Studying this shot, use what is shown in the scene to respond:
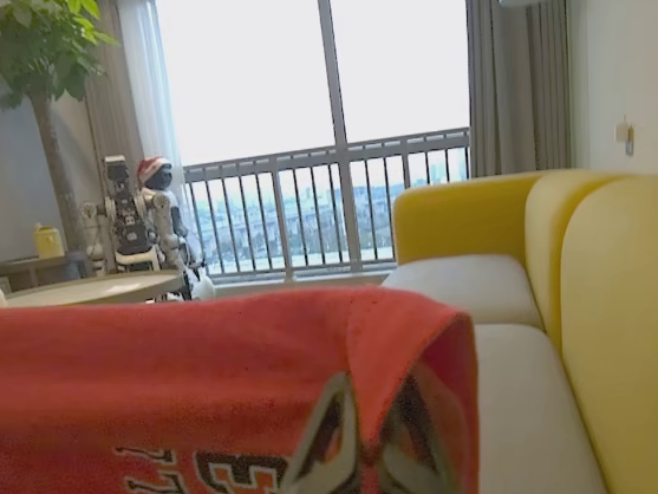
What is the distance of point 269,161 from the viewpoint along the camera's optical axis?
347.5 cm

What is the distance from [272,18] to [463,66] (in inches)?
43.66

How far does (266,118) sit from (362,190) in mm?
699

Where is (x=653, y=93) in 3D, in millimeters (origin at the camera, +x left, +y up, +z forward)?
(-827, 389, 1467)

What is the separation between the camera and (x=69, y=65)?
2838mm

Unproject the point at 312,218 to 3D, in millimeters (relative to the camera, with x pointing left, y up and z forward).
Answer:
(89, 164, 3446)

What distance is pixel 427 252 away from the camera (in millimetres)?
2380

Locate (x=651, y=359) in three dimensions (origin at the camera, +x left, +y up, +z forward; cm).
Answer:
(-30.8, -10.7, 53.6)

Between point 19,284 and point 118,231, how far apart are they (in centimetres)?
48.2

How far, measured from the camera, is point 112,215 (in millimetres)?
2580

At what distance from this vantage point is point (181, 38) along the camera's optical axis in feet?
11.653

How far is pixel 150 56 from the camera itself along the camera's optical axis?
11.438 feet

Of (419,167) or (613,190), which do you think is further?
(419,167)

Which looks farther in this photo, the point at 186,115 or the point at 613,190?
the point at 186,115

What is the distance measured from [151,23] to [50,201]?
118.7 cm

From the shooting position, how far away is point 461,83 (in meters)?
3.109

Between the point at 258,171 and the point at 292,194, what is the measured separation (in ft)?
0.804

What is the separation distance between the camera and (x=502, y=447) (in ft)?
2.540

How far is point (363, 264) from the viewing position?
133.21 inches

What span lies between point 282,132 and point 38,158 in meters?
1.281

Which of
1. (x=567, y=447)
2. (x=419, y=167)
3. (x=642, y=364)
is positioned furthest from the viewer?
(x=419, y=167)

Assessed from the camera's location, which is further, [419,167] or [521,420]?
[419,167]

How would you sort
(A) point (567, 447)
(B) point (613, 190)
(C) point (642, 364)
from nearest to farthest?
(C) point (642, 364)
(A) point (567, 447)
(B) point (613, 190)
